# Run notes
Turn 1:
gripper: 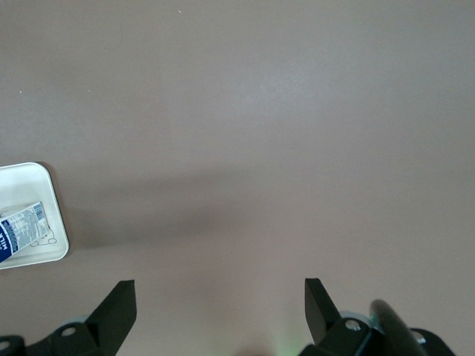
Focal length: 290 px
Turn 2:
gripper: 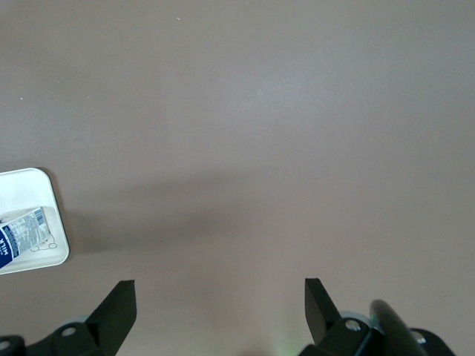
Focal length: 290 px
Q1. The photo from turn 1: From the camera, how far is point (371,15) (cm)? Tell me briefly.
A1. Depth: 55.2 centimetres.

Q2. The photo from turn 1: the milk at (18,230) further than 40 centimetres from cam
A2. yes

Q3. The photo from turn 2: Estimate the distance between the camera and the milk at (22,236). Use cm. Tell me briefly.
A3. Close to 54.1 centimetres.

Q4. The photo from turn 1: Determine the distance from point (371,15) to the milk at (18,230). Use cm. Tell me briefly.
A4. Best guess: 78.5 centimetres.

